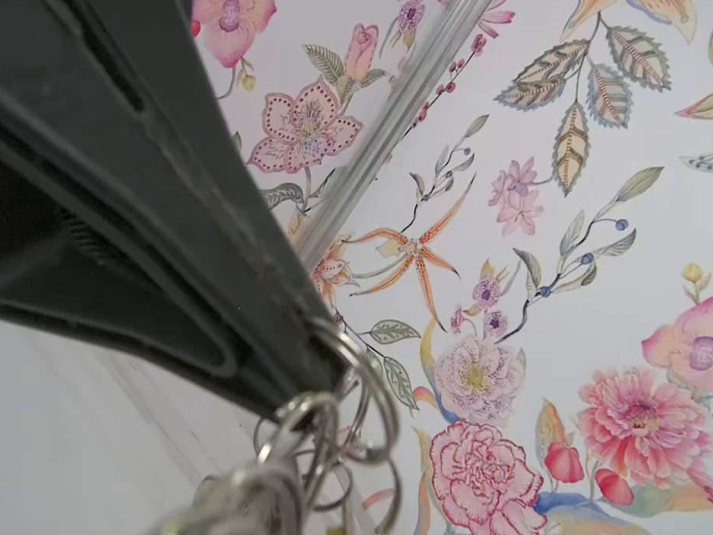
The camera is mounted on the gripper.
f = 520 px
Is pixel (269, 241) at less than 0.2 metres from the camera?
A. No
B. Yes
B. Yes

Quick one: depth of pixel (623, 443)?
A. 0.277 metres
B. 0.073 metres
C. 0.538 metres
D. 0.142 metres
C. 0.538 metres

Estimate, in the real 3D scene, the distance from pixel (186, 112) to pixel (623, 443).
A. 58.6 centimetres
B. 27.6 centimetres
A. 58.6 centimetres

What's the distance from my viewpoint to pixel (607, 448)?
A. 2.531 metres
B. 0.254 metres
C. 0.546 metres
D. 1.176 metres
C. 0.546 metres

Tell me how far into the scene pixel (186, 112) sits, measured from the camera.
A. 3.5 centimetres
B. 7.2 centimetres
B. 7.2 centimetres

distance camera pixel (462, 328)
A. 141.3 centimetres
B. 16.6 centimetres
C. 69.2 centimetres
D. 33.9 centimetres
C. 69.2 centimetres

